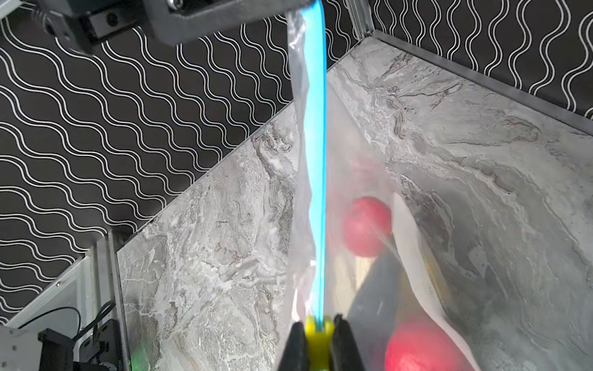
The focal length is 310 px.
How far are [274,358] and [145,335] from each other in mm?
242

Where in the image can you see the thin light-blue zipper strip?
[317, 144]

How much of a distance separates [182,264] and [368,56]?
53.7cm

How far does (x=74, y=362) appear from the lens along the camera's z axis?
466 millimetres

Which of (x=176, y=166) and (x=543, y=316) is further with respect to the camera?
(x=176, y=166)

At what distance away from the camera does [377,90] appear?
1.907ft

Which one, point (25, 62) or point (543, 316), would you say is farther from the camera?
point (25, 62)

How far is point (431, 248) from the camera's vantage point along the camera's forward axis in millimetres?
400

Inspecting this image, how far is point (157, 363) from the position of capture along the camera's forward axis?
501 mm

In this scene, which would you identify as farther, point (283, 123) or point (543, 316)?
point (283, 123)

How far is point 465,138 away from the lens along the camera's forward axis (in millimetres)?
452

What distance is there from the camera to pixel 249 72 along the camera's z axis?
662mm

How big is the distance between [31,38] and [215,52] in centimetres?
27.1

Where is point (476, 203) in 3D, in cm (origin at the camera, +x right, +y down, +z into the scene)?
(24.5, 2.2, 40.0)

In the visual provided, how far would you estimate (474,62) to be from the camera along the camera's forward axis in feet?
1.708

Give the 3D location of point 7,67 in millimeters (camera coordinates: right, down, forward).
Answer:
(-423, -165, 476)

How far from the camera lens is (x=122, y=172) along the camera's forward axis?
0.651 meters

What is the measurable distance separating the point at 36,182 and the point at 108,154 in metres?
0.119
